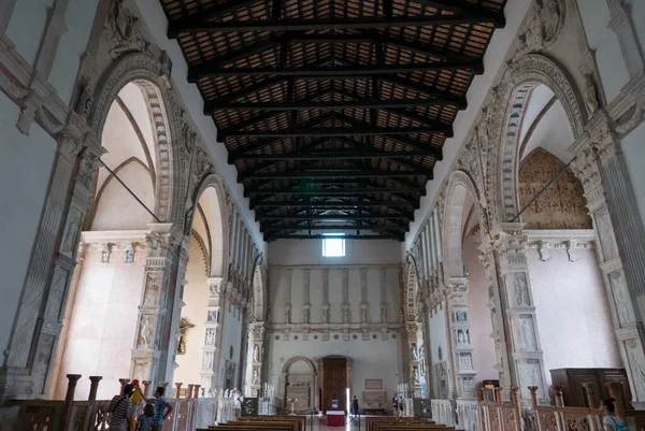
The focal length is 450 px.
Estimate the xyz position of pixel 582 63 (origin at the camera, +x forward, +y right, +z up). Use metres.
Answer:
(7.20, 4.16, 2.43)

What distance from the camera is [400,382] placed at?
24.4 m

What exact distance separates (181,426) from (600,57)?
1069 cm

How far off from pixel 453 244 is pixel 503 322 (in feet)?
18.1

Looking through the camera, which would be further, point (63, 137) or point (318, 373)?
point (318, 373)

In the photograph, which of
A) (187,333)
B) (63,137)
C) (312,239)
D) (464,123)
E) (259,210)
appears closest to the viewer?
(63,137)

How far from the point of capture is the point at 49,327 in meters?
6.35

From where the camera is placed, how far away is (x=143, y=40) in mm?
9727

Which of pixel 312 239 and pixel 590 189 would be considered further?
pixel 312 239

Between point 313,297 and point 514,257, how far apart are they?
1673cm

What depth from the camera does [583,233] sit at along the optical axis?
1334 cm

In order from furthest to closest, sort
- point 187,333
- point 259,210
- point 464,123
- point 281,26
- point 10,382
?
point 259,210, point 187,333, point 464,123, point 281,26, point 10,382

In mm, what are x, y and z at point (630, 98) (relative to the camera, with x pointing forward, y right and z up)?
(6055, 4149, 1578)

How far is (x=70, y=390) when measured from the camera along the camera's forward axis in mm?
5461

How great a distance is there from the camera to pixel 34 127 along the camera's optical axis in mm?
6055

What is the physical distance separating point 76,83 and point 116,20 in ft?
6.92

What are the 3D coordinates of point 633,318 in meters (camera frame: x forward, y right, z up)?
(6.14, 4.25, -1.41)

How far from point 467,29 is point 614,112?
628 centimetres

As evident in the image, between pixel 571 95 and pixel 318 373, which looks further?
pixel 318 373

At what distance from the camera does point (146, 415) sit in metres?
7.07

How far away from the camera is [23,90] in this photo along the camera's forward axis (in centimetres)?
577

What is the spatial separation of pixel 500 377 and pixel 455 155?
7163mm

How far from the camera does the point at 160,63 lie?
10469 mm
